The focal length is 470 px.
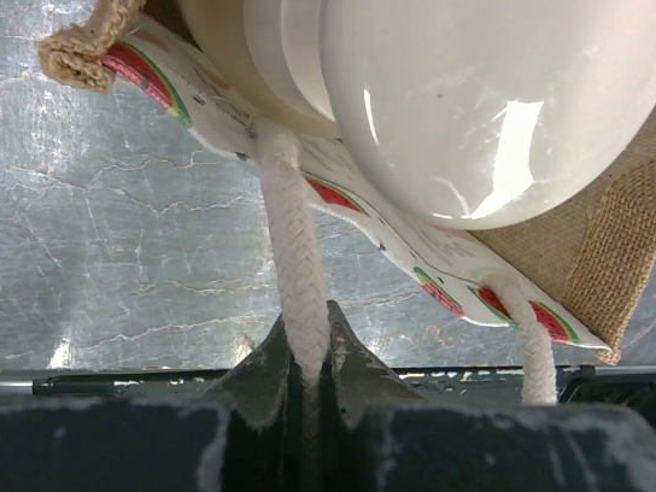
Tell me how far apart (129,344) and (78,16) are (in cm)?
18.7

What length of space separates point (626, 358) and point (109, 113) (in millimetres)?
515

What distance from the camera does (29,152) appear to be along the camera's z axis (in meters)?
0.226

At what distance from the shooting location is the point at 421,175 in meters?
0.100

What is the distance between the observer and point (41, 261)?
25.2cm

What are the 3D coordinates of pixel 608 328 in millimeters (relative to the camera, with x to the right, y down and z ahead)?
(108, 32, 181)

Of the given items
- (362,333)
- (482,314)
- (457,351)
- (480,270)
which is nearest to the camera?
(482,314)

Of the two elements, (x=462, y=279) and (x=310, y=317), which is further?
(x=462, y=279)

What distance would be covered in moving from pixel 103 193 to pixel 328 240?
0.134 metres

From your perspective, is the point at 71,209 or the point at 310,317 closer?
the point at 310,317

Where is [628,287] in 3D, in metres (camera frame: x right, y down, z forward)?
(0.113, 0.016, 0.177)

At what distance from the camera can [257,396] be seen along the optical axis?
0.076m

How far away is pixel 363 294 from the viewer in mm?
333

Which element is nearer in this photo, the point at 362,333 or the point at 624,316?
the point at 624,316

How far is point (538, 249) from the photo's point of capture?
0.215 meters

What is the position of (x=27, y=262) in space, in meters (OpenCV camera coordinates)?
(-0.163, 0.009, 0.250)

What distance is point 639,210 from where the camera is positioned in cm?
17.5

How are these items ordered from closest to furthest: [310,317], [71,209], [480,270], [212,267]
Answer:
[310,317] < [480,270] < [71,209] < [212,267]

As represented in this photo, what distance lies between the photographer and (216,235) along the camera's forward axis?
0.277 metres

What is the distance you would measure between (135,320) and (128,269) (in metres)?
0.036

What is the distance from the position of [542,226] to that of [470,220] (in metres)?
0.122

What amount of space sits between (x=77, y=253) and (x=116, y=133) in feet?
0.238

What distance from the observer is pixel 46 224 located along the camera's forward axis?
0.244 meters
